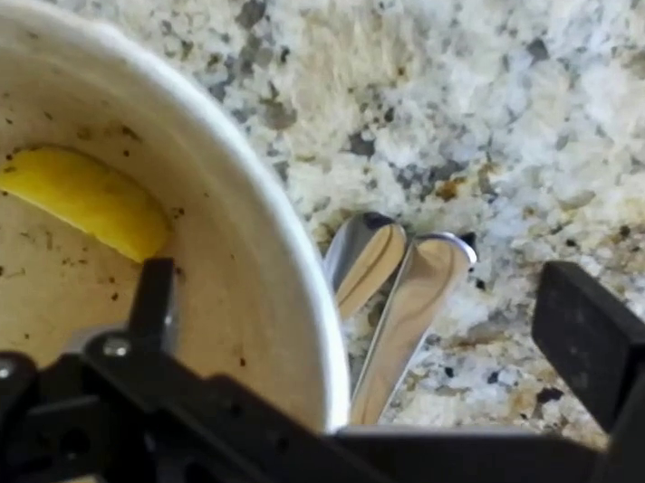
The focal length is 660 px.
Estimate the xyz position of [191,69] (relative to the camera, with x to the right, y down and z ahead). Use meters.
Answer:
(-0.040, -0.053, 0.200)

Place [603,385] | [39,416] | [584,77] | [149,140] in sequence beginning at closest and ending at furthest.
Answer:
[39,416]
[603,385]
[149,140]
[584,77]

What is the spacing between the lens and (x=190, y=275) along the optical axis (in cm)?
21.5

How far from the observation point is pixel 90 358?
0.355ft

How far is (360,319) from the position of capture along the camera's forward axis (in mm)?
222

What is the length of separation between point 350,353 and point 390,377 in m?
0.015

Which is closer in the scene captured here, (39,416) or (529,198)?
(39,416)

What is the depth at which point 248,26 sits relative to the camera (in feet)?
0.646

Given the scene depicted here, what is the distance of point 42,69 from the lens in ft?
0.551

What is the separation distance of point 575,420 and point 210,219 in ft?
0.449

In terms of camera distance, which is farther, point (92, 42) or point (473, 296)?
point (473, 296)

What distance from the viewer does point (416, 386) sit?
22.8 cm

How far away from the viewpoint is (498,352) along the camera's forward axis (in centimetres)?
22.5

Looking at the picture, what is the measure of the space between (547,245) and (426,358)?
0.171 ft

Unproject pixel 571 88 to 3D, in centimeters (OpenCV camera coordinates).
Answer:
(7.2, -4.5, 20.5)

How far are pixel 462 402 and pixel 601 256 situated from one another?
2.50 inches

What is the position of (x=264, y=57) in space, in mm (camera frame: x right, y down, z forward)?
(-18, -56, 199)

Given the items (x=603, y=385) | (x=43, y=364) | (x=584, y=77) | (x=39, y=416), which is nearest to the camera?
(x=39, y=416)

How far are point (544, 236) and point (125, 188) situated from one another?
0.430 feet

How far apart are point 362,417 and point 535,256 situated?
0.076 metres

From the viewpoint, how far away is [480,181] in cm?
21.0

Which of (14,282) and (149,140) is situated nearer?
(149,140)

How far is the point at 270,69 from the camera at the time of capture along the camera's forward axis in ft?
0.658
